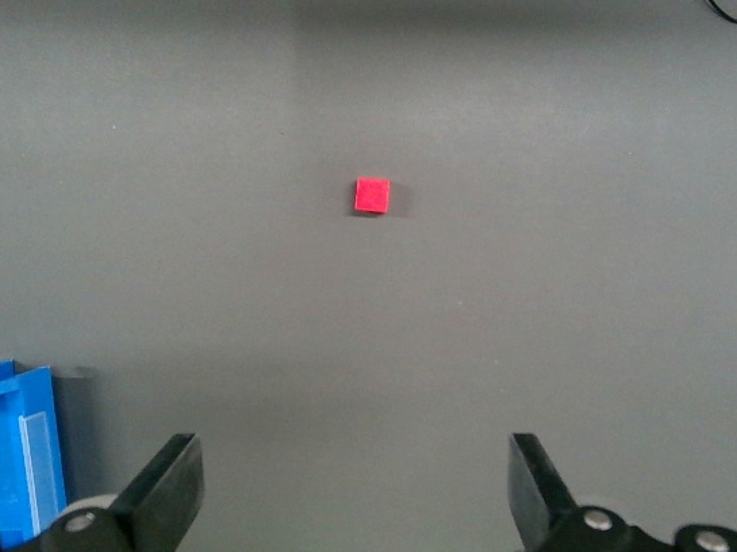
The surface at <472, 441> lies at roughly 65.3 cm from the camera.
The estimated distance from the surface at <472, 441> to the surface at <191, 295> is 39.1 cm.
From where the picture was taken, the surface at <18, 334> is about 65.7 cm away.
Along the camera's viewing axis, the surface at <678, 493> is 65.3 cm out.
The distance of the surface at <678, 493> from the surface at <350, 370> is about 44.4 cm.
The estimated depth of the surface at <191, 295> from the camera is 64.0 cm.
A straight line from the surface at <18, 334> to the surface at <314, 85> would be 47.8 cm long.
